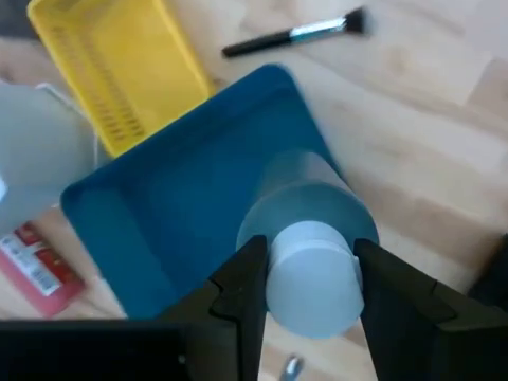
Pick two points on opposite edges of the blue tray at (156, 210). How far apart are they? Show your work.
True size ≈ 25.3 cm
Opposite edges: (96, 261), (315, 125)
Apparent size = √((315 - 96)² + (261 - 125)²) = 258 px
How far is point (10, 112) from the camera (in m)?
0.277
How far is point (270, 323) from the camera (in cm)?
38.8
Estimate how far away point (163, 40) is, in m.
0.338
